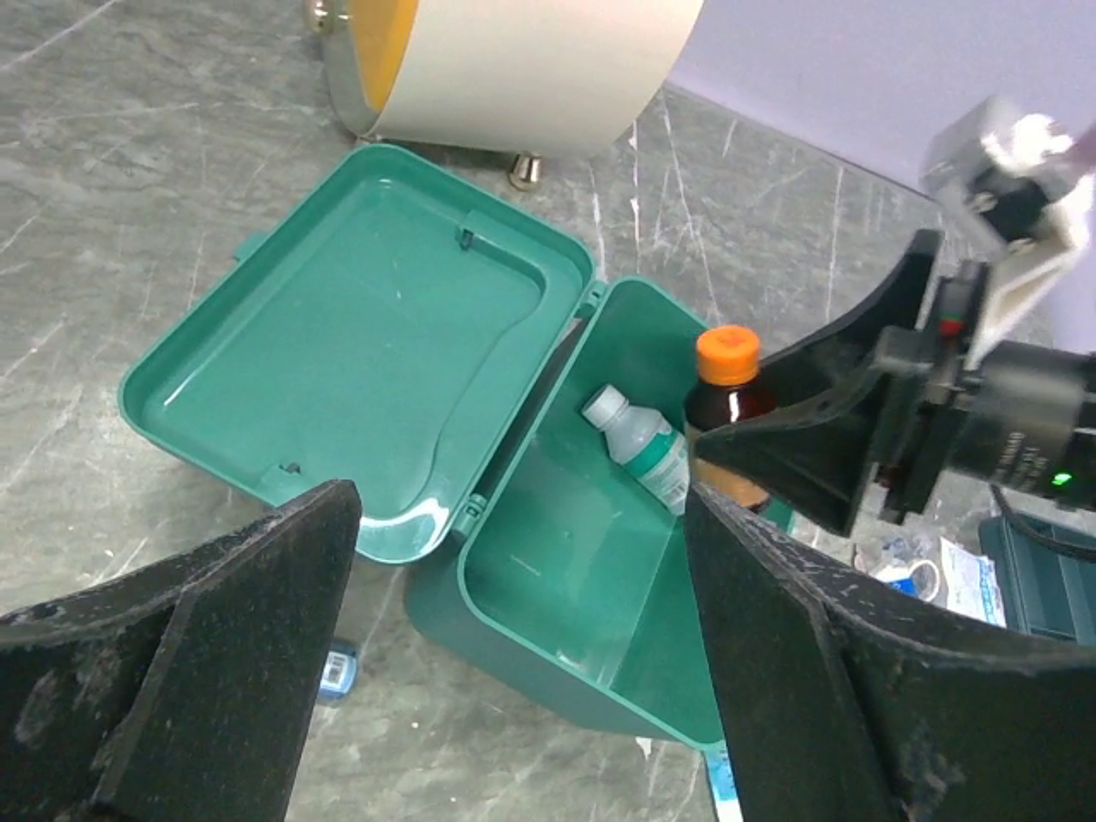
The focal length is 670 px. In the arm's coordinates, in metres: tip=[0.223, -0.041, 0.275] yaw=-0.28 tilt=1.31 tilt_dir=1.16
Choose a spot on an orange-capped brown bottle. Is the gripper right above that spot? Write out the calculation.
Orange-capped brown bottle: pixel (725, 398)
Where the gripper would land: (348, 623)
Error right in the picture ≈ 0.133 m
Error up in the picture ≈ 0.092 m
Picture right, in the arm's axes = (cos(yaw), sin(yaw)) = (cos(-0.28), sin(-0.28)) = (0.961, -0.276)
Picture up, in the arm's axes = (-sin(yaw), cos(yaw)) = (0.276, 0.961)
Move = error right · picture right + error up · picture up = 0.133 · (0.961, -0.276) + 0.092 · (0.276, 0.961) = (0.153, 0.052) m
Target = tip + move = (0.223, -0.041) + (0.153, 0.052) = (0.376, 0.011) m
Distance to move = √(0.153² + 0.052²) = 0.162 m
Lined up (within 0.02 m)? 0.162 ≥ 0.02, so no
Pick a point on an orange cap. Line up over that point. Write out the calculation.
Orange cap: pixel (728, 350)
Where the gripper would land: (348, 623)
Error right in the picture ≈ 0.126 m
Error up in the picture ≈ 0.109 m
Picture right, in the arm's axes = (cos(yaw), sin(yaw)) = (cos(-0.28), sin(-0.28)) = (0.961, -0.276)
Picture up, in the arm's axes = (-sin(yaw), cos(yaw)) = (0.276, 0.961)
Move = error right · picture right + error up · picture up = 0.126 · (0.961, -0.276) + 0.109 · (0.276, 0.961) = (0.151, 0.070) m
Target = tip + move = (0.223, -0.041) + (0.151, 0.070) = (0.374, 0.029) m
Distance to move = √(0.151² + 0.070²) = 0.166 m
Lined up before moving (within 0.02 m)? 0.166 ≥ 0.02, so no
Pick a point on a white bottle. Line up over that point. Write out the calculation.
White bottle: pixel (648, 449)
Where the gripper would land: (348, 623)
Error right in the picture ≈ 0.174 m
Error up in the picture ≈ 0.117 m
Picture right, in the arm's axes = (cos(yaw), sin(yaw)) = (cos(-0.28), sin(-0.28)) = (0.961, -0.276)
Picture up, in the arm's axes = (-sin(yaw), cos(yaw)) = (0.276, 0.961)
Move = error right · picture right + error up · picture up = 0.174 · (0.961, -0.276) + 0.117 · (0.276, 0.961) = (0.200, 0.064) m
Target = tip + move = (0.223, -0.041) + (0.200, 0.064) = (0.423, 0.023) m
Distance to move = √(0.200² + 0.064²) = 0.210 m
Lined up before moving (within 0.02 m)? 0.210 ≥ 0.02, so no
